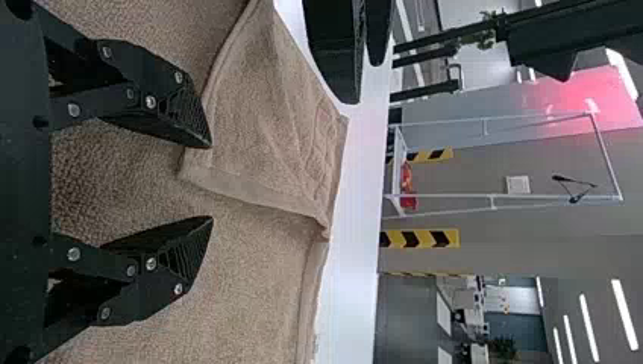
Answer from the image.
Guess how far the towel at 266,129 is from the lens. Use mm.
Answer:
Roughly 265 mm from the viewpoint.
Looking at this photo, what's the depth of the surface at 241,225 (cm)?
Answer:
I'd say 24.3 cm.
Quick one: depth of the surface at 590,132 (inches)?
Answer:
Approximately 79.0 in.
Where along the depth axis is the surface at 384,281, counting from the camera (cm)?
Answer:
Maybe 330.4 cm.
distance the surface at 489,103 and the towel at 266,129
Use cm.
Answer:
About 252.5 cm apart.
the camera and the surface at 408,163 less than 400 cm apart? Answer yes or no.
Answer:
yes
